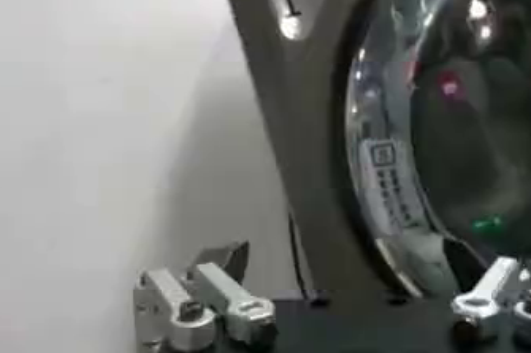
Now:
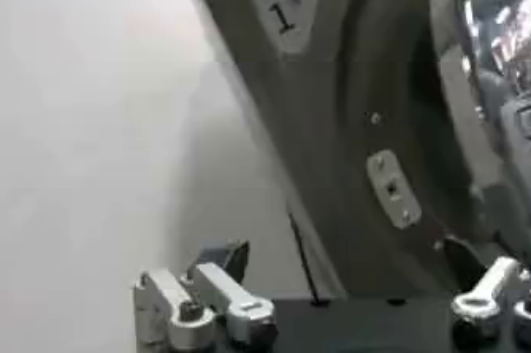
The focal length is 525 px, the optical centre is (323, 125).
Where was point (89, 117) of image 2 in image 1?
[106, 60]
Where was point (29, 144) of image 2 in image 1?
[45, 76]
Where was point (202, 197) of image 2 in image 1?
[201, 153]
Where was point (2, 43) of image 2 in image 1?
out of view
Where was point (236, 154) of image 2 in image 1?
[240, 118]
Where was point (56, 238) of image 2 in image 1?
[58, 169]
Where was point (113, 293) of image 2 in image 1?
[104, 229]
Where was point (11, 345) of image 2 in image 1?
[4, 261]
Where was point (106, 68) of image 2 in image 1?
[129, 15]
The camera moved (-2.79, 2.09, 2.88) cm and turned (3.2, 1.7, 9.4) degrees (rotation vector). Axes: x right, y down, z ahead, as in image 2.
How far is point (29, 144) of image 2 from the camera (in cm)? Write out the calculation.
In image 1: (45, 76)
Lens distortion: small
With the camera's turn undone = (45, 76) rotated by (-3.2, -1.7, -9.4) degrees = (23, 153)
Shift in y = 153 − 144 = 9 px, too small to triangulate
Depth by eye ≈ 118.1 cm
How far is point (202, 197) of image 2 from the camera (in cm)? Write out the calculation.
In image 1: (201, 153)
Lens distortion: small
With the camera's turn undone = (201, 153) rotated by (-3.2, -1.7, -9.4) degrees = (193, 204)
Shift in x = 193 − 202 = -9 px, too small to triangulate
Depth by eye ≈ 120.1 cm
